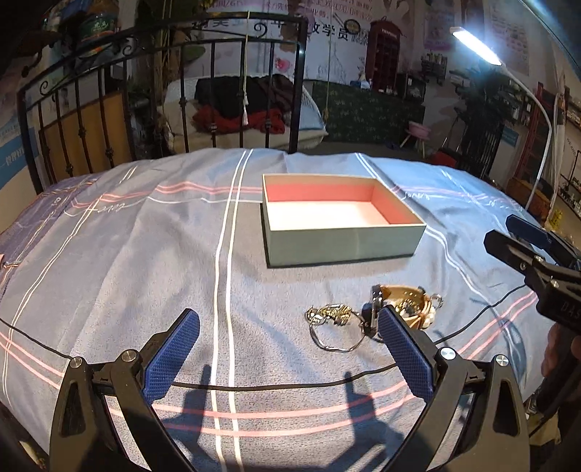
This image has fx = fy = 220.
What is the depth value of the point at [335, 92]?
Roughly 200.2cm from the viewpoint.
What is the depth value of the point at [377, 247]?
Roughly 25.3cm from the viewpoint.
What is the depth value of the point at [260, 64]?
Roughly 184.7cm from the viewpoint.
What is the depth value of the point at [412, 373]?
Roughly 6.5cm from the viewpoint.
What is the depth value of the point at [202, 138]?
Roughly 118.4cm from the viewpoint.
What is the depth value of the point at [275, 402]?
Roughly 12.6cm from the viewpoint.
